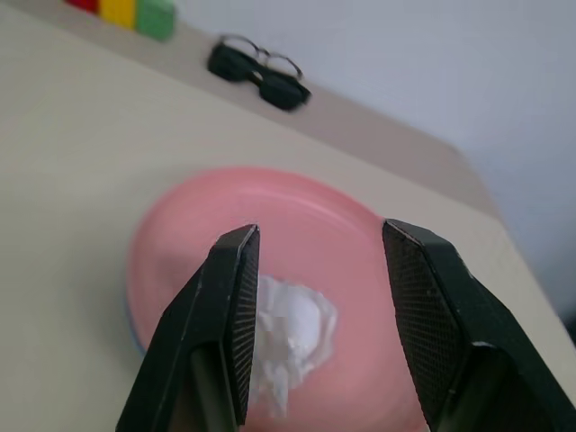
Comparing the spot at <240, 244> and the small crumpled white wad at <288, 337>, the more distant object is the small crumpled white wad at <288, 337>.
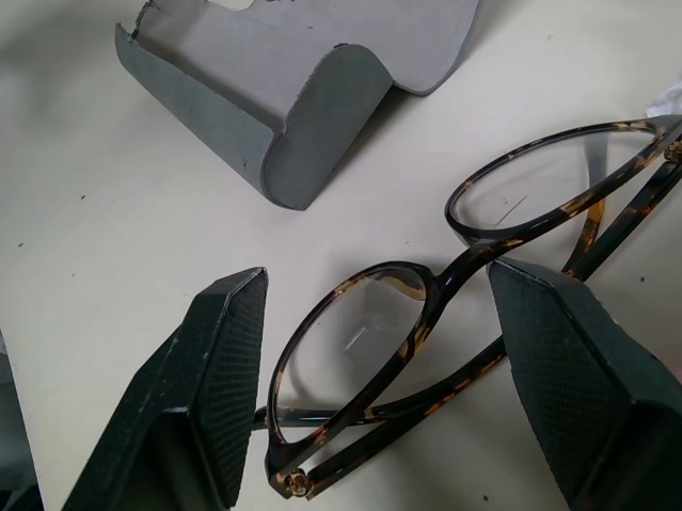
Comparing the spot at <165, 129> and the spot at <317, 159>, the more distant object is the spot at <165, 129>.
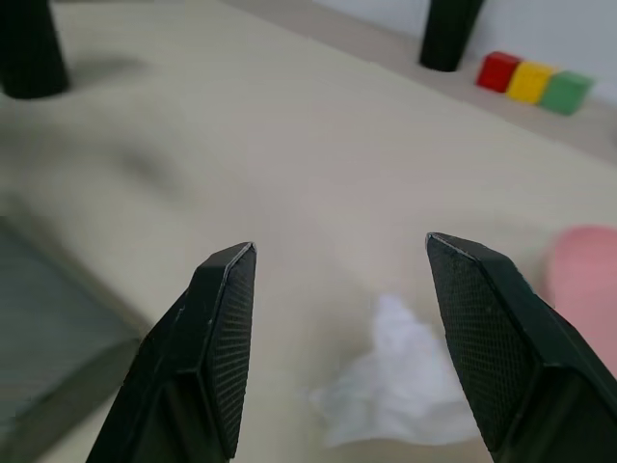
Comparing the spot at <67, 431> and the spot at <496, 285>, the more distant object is the spot at <67, 431>.
